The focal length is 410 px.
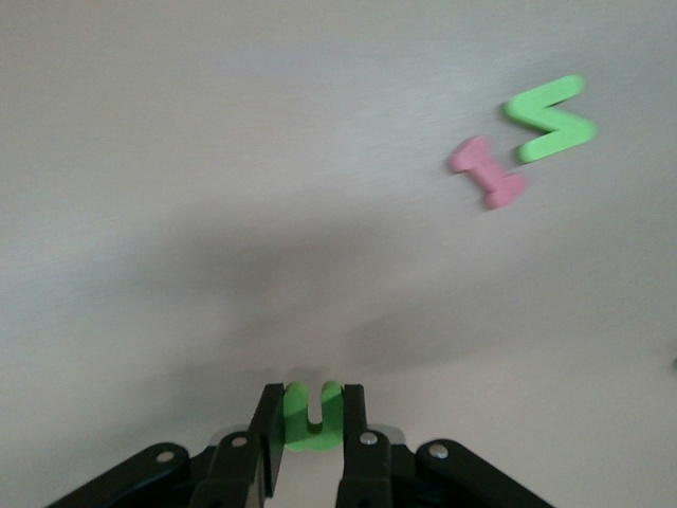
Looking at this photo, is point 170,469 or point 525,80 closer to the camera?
point 170,469

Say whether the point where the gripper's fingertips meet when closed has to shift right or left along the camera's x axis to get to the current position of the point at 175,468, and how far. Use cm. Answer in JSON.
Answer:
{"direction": "left", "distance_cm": 3.2}

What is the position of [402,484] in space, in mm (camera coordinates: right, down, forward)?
(16, 59, 105)

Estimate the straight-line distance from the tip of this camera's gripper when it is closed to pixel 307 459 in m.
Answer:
0.048

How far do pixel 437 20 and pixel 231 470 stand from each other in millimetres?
191

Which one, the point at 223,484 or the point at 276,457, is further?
the point at 276,457

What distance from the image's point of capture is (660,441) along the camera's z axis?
196 mm

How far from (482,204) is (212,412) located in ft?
0.526

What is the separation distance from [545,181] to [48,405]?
0.836 ft

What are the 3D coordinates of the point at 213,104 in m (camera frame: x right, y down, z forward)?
(-0.058, -0.069, 0.185)

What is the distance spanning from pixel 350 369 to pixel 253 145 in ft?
0.372

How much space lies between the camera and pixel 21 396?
0.625 ft

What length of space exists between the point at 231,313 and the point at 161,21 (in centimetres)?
13.3

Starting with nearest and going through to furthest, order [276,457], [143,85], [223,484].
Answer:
[223,484] → [276,457] → [143,85]

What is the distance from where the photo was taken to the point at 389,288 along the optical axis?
0.191m

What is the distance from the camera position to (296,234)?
188 mm

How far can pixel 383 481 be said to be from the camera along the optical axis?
9.3cm

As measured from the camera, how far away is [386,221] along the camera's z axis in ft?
0.617

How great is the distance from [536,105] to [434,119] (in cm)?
4.5

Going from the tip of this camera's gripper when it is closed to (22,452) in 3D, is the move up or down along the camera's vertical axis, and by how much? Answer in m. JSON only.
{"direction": "down", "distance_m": 0.034}

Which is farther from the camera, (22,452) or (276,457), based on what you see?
(22,452)

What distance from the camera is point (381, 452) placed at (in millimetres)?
110

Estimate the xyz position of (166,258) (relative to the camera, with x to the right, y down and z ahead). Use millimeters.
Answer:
(-80, 1, 186)

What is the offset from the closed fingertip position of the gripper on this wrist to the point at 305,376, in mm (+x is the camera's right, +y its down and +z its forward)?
(-6, -3, 30)

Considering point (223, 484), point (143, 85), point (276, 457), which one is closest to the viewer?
point (223, 484)

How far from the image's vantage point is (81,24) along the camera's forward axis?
0.176 m

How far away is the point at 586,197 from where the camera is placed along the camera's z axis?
0.187 meters
